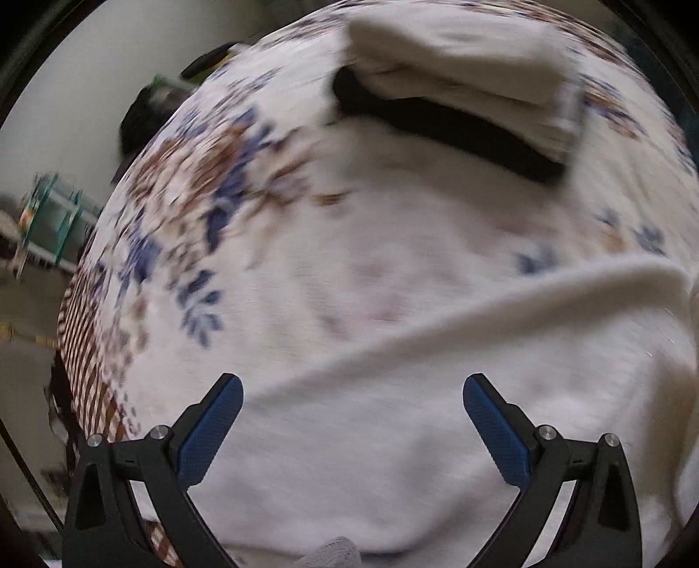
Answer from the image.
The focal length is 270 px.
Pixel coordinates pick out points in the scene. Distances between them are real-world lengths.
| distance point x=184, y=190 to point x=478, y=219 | 28 centimetres |
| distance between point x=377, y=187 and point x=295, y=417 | 16 centimetres |
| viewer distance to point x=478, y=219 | 15 centimetres |
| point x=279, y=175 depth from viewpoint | 19 centimetres |
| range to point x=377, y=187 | 17 centimetres |
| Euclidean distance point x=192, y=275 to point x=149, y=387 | 10 centimetres |
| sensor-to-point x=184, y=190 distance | 23 centimetres |
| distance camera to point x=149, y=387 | 16 centimetres |
